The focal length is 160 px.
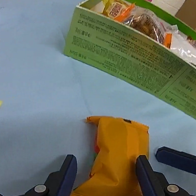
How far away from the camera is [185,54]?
184 mm

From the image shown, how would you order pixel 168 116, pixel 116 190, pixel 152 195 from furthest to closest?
pixel 168 116 > pixel 116 190 > pixel 152 195

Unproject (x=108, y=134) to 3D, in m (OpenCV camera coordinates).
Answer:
(0.008, 0.030, 0.124)

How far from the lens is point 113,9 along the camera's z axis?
174 millimetres

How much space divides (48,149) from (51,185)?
1.89 inches

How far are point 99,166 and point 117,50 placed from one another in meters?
0.12

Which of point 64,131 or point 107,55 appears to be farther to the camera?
point 107,55

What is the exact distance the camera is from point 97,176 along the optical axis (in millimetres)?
105

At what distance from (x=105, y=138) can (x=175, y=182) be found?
10.0 cm

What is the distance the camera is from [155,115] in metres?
0.18

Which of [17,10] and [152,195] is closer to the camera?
[152,195]

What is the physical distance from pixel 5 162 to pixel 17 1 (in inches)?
13.24

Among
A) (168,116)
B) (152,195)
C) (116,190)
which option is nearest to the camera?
(152,195)

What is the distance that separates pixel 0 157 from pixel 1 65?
10.8 cm

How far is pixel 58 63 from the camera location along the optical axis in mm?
184

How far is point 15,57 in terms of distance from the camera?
17.1cm

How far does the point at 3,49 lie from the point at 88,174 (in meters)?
0.18

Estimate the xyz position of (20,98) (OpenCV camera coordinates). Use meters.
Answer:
(-0.077, -0.001, 0.142)

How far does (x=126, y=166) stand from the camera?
0.366ft

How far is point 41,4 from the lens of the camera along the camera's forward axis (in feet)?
0.92

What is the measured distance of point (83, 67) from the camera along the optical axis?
0.19 meters

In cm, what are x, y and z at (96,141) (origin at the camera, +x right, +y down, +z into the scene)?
(-0.1, 3.5, 12.4)

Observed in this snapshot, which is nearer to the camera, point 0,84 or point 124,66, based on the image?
point 0,84
